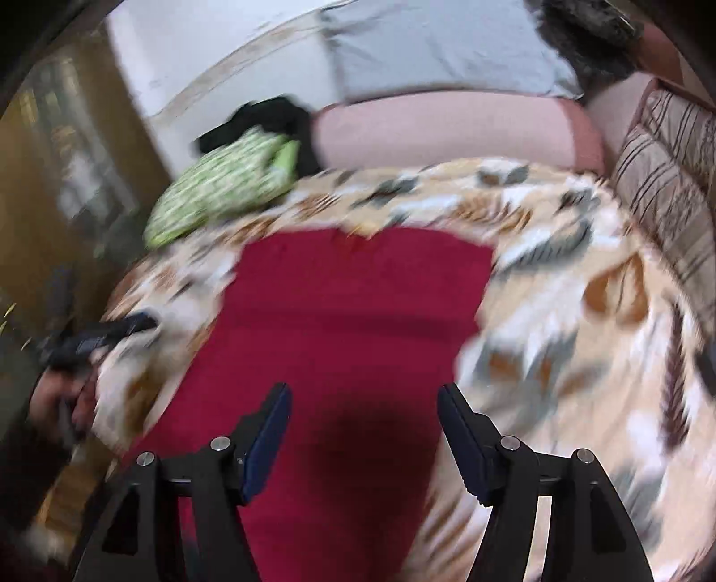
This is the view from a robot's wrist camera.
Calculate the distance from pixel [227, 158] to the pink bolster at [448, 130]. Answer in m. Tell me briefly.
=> About 0.543 m apart.
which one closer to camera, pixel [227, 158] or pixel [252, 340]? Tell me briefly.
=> The closer one is pixel [252, 340].
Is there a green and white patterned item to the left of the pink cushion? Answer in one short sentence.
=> Yes, a green and white patterned item is to the left of the pink cushion.
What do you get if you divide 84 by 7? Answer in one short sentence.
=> 84 divided by 7 is 12.
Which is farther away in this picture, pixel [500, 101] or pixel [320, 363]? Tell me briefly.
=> Pixel [500, 101], by depth.
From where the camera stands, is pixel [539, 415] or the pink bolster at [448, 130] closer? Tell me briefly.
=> Pixel [539, 415] is in front.
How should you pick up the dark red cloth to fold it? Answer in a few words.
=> Pinch an edge and lift gently.
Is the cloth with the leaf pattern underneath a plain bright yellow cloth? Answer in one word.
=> No
